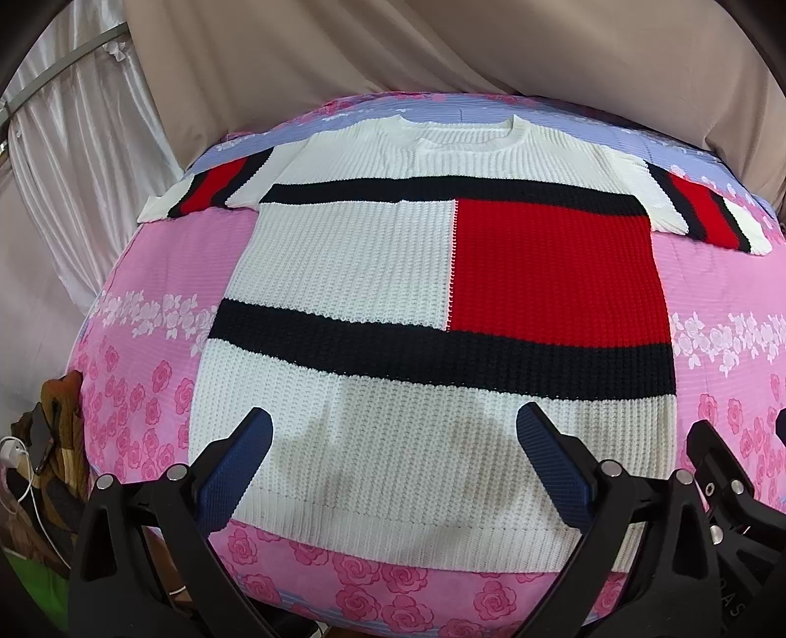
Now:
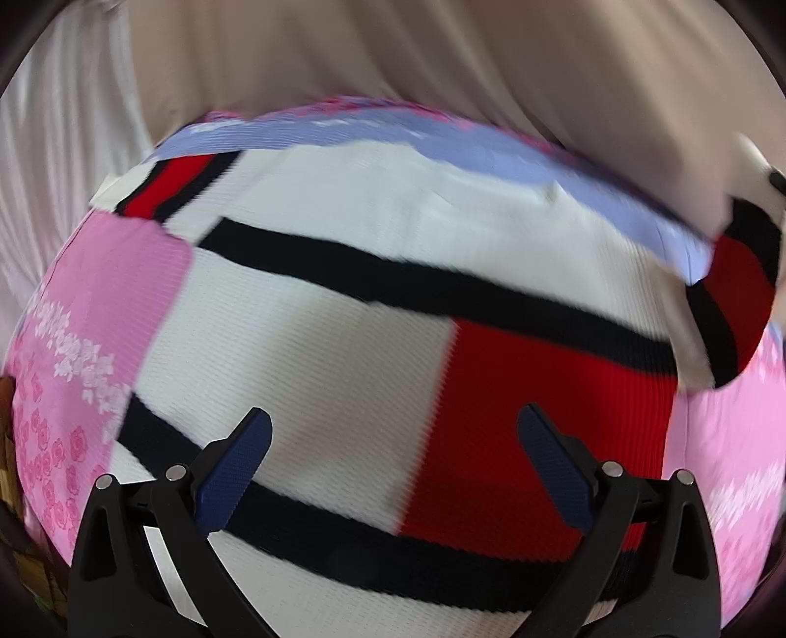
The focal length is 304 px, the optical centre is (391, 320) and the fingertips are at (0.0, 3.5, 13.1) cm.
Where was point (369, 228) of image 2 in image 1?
[383, 166]
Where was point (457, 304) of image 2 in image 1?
[455, 190]
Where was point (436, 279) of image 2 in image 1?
[437, 182]
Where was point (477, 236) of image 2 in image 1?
[461, 156]
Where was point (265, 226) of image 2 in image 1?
[309, 181]
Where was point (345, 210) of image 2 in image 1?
[364, 161]
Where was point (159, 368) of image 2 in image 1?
[247, 277]
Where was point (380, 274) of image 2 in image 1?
[397, 186]
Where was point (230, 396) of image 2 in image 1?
[313, 270]
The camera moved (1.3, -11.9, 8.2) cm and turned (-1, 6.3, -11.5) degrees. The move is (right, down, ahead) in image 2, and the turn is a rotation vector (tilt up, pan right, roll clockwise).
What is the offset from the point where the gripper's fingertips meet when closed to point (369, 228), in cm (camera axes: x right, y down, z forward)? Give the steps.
Match in image 1: (383, 166)
Lens distortion: too large to triangulate
Depth ≈ 25.8 cm
Right of the camera ≈ -2.0 cm
Down from the camera ≈ -8.1 cm
From the fingertips = (right, down, depth) - fingertips = (-2.0, -8.1, 25.8) - (0.0, 3.5, 13.1) = (-2.0, -11.6, 12.7) cm
Between the fingers? no
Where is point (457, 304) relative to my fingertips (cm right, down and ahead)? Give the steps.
Match in image 1: (455, 190)
Lens distortion: too large to triangulate
Depth ≈ 22.5 cm
Right of the camera = (x - centre x) * depth / focal length = (457 - 391) * 22.5 / 304 = 4.9 cm
Down from the camera = (y - centre y) * depth / focal length = (304 - 320) * 22.5 / 304 = -1.2 cm
From the fingertips = (right, down, depth) - fingertips = (4.9, -1.2, 22.5) - (0.0, 3.5, 13.1) = (4.9, -4.7, 9.4) cm
Between the fingers? no
